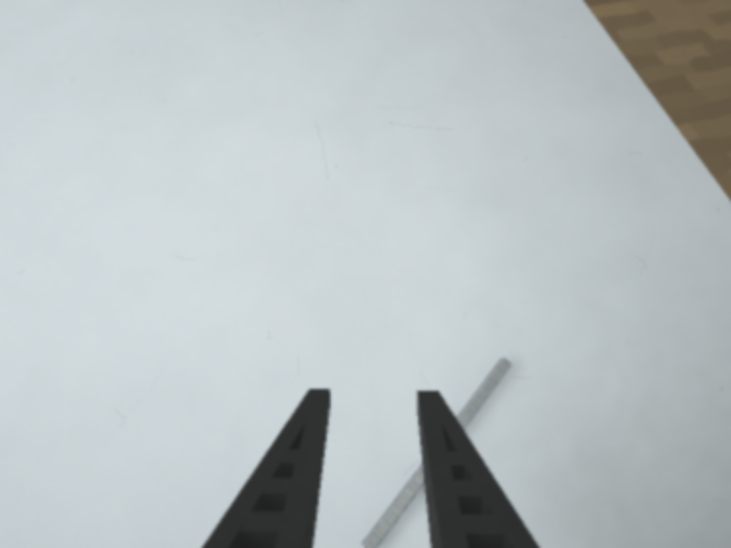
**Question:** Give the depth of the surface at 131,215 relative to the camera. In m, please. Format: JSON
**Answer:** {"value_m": 0.222}

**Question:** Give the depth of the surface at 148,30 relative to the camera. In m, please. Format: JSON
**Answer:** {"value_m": 0.268}

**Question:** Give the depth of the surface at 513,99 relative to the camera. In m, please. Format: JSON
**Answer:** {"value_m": 0.276}

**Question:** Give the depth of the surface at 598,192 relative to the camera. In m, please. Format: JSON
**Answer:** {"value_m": 0.255}

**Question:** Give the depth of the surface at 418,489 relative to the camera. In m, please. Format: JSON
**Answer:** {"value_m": 0.186}

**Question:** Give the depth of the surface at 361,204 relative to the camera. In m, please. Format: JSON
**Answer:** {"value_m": 0.237}

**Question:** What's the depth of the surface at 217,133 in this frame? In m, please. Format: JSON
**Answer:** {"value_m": 0.245}

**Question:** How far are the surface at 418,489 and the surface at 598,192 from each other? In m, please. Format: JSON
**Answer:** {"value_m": 0.160}

